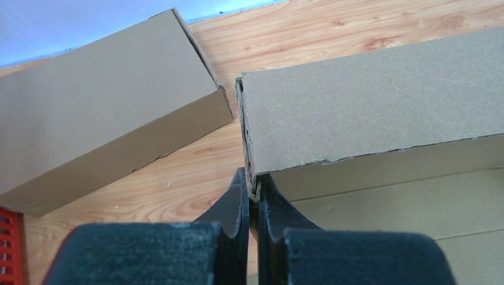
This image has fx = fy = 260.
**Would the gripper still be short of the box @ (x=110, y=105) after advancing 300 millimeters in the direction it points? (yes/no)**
No

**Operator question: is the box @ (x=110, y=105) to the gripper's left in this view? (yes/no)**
Yes

